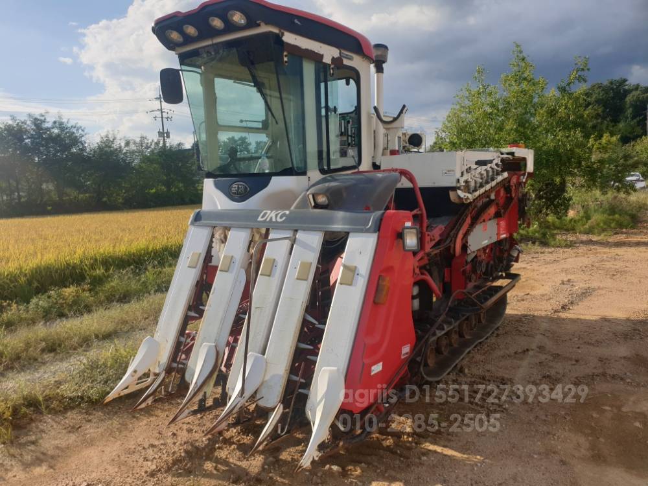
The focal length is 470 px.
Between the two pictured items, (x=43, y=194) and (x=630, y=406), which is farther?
(x=43, y=194)

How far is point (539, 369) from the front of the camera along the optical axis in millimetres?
4465

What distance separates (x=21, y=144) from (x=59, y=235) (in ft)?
92.9

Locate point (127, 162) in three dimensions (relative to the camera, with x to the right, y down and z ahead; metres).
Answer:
(-16.09, -6.55, 38.62)

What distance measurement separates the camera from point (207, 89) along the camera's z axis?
14.1ft

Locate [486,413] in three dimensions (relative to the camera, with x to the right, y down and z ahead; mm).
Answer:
(1244, 1309, 3619)

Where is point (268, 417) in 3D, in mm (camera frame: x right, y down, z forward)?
(-332, 1046, 2828)

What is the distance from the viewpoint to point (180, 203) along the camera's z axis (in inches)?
1543

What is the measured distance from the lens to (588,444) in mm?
3201

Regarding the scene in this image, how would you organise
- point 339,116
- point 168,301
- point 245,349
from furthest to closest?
point 339,116
point 168,301
point 245,349

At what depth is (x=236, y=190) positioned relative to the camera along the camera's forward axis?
4.09m

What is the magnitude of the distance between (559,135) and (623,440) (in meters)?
9.59

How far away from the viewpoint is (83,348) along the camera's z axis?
509cm

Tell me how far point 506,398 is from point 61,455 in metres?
3.34

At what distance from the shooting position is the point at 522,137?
11273 mm

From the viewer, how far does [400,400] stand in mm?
3666

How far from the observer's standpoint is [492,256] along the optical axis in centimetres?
589

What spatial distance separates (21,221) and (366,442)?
24.5 metres

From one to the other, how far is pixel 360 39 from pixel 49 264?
6441mm

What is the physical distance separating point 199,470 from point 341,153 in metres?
2.87

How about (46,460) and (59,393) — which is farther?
(59,393)

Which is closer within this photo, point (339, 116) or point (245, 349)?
point (245, 349)

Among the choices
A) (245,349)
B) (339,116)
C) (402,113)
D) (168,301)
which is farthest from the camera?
(402,113)
